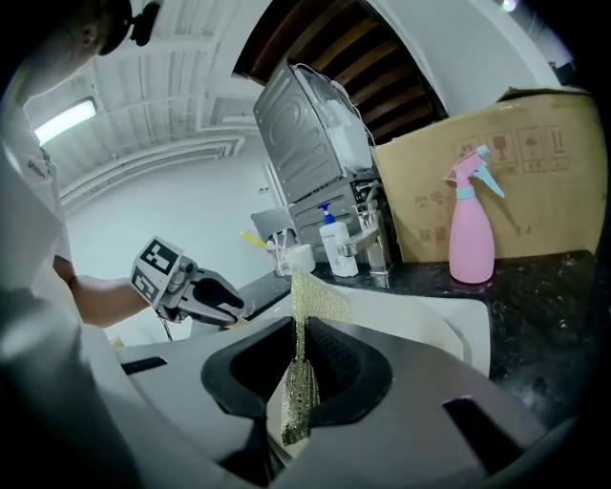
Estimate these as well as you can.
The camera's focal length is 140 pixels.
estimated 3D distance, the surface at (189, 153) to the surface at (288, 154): 1.95 meters
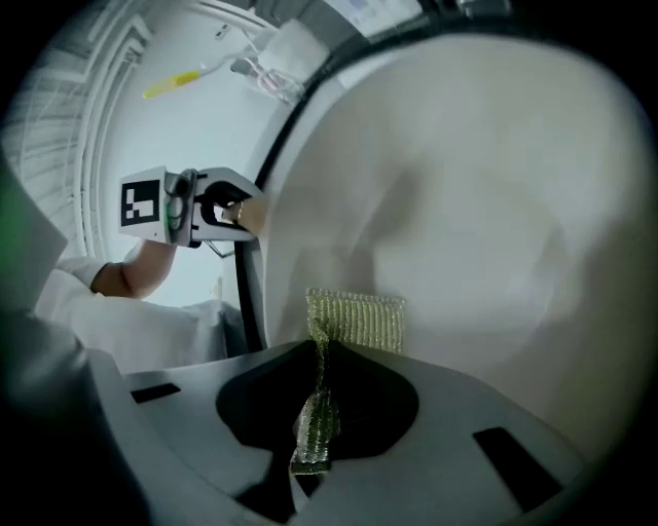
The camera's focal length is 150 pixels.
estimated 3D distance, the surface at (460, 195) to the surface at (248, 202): 0.23 meters
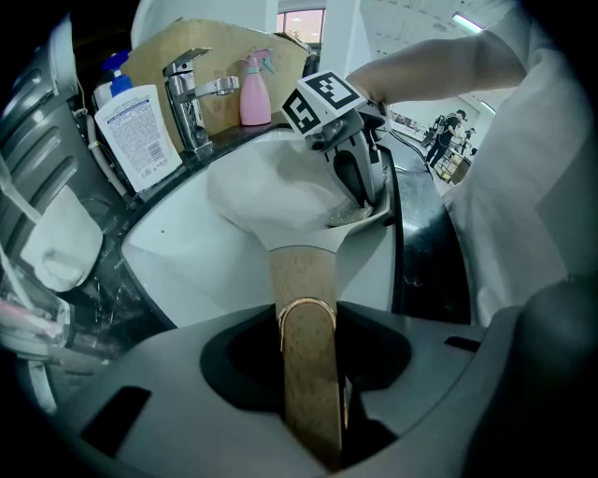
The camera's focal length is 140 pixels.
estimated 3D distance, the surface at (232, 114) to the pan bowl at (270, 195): 0.27 meters
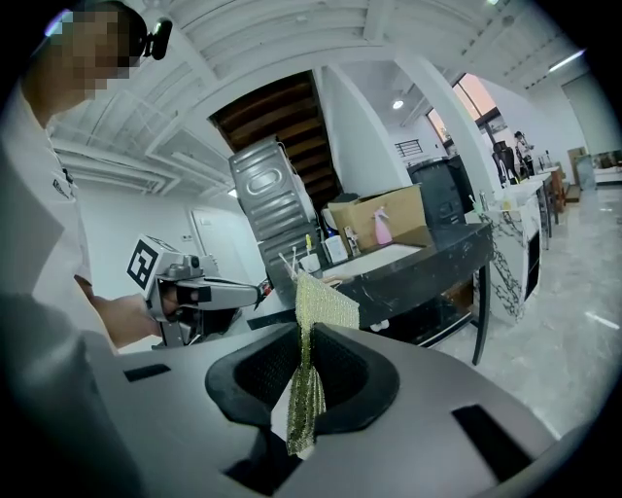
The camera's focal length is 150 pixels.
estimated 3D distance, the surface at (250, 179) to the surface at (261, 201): 0.23 meters
